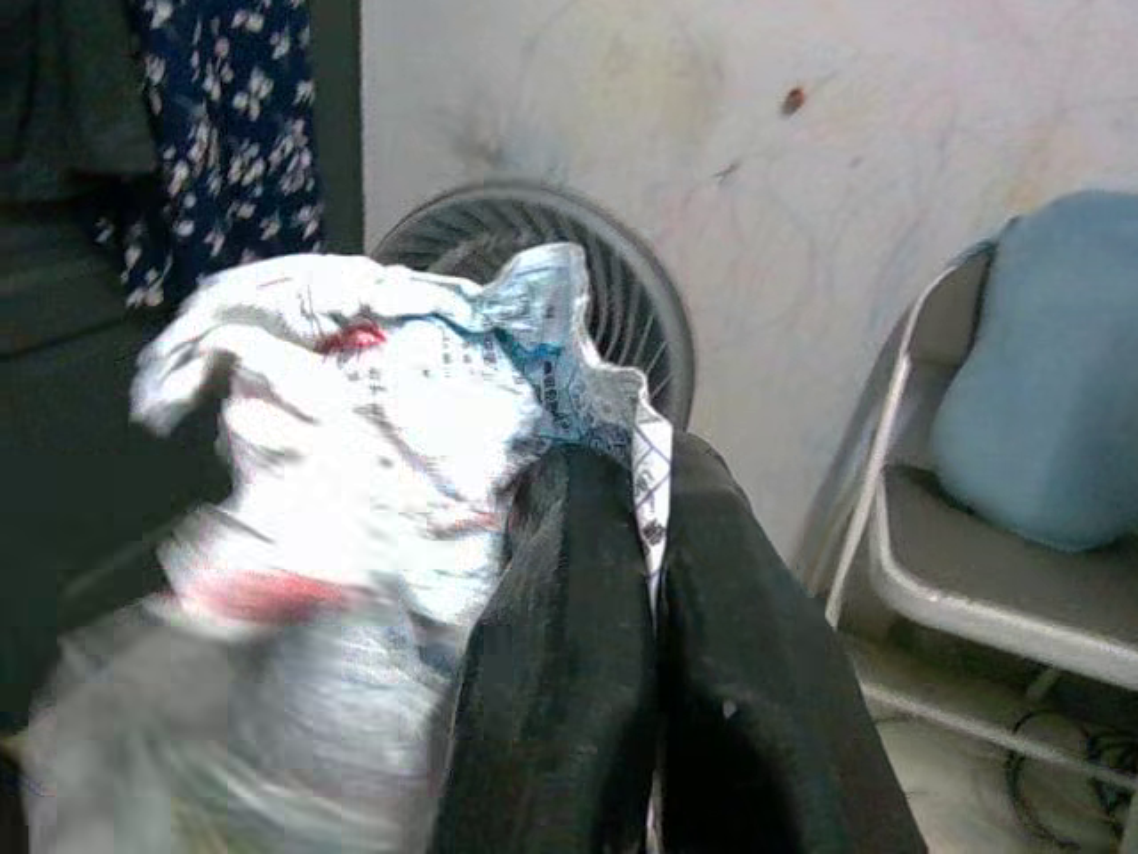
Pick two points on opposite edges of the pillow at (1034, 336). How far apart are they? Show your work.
Physical size ≈ 41.6 cm
Endpoints: (1034, 212), (1034, 539)
Size in pixels = 539 − 212 = 327 px
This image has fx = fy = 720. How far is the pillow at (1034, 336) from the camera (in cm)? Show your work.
Distance from the camera = focal length × physical size / size in pixels = 720 × 41.6 / 327 = 91.6 cm
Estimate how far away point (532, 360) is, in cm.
10.4
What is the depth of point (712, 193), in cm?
106.5
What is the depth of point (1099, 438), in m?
0.865
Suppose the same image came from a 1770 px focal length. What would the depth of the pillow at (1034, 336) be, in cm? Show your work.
Distance from the camera = focal length × physical size / size in pixels = 1770 × 41.6 / 327 = 225.2 cm
